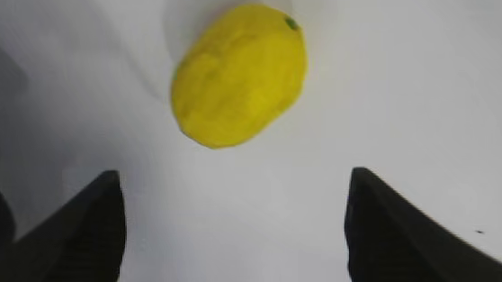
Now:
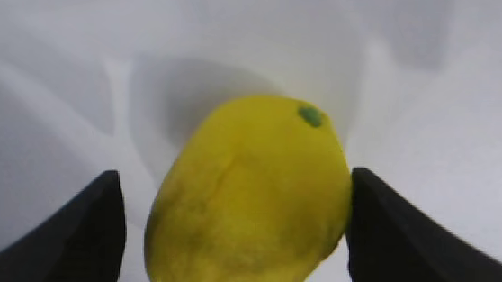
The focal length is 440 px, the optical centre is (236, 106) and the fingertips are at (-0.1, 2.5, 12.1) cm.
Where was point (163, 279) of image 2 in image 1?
[183, 99]
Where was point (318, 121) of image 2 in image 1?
[295, 26]
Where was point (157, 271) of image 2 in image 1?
[180, 94]
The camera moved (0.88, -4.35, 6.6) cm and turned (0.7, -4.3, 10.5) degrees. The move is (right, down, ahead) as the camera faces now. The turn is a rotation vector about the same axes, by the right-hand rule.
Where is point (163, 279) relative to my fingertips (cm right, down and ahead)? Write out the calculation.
Match in image 1: (183, 99)
Lens distortion: small
Corrected for the turn = (183, 99) rotated by (-0.7, 4.3, -10.5) degrees = (216, 111)
Disparity in y = 111 - 279 = -168 px
Pixels from centre = 111 - 106 = 5 px
Depth = (focal length * move down - pixels from centre * move ahead) / disparity = (440 * (-4.35) - 5 * 6.6) / (-168) = (-1914 - 33) / (-168) = -1947 / (-168) = 11.6 cm
Right of the camera = (x - centre x) * depth / focal length = (163 - 236) * 11.6 / 440 = -1.9 cm
Down from the camera = (y - centre y) * depth / focal length = (279 - 106) * 11.6 / 440 = 4.6 cm
Offset = (right, down, depth) - fingertips = (-1.9, 4.6, 11.6) - (-0.1, 2.5, 12.1) = (-1.8, 2.1, -0.5) cm
Between the fingers? maybe
